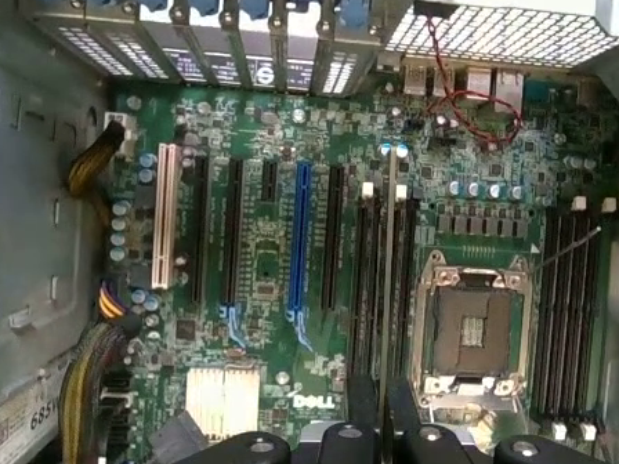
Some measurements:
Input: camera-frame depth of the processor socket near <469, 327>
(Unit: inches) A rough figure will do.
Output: 14 in
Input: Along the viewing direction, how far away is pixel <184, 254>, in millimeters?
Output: 338 mm
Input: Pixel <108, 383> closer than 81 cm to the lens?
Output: yes
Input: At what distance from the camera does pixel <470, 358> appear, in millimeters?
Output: 349 mm
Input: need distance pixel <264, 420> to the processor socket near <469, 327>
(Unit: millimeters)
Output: 144 mm
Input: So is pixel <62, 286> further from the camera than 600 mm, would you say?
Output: no
